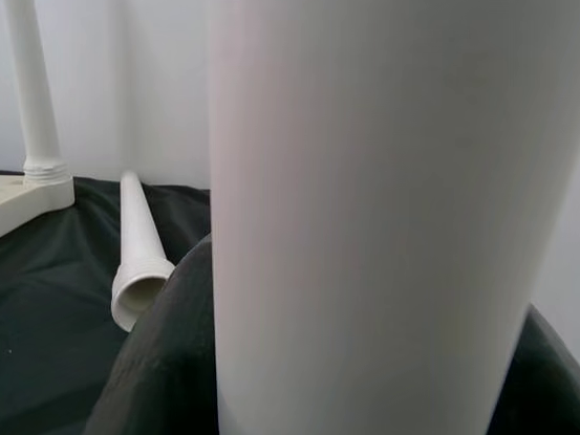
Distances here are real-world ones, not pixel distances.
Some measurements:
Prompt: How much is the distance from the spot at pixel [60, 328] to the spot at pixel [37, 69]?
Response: 369 mm.

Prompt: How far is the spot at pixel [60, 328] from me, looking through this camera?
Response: 269 mm.

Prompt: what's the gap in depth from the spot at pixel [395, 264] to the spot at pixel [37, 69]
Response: 442 mm.

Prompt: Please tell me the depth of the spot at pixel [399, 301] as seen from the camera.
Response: 54 mm.

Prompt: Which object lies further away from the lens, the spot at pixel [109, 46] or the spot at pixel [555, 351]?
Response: The spot at pixel [109, 46].

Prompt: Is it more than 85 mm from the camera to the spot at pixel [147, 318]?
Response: No.

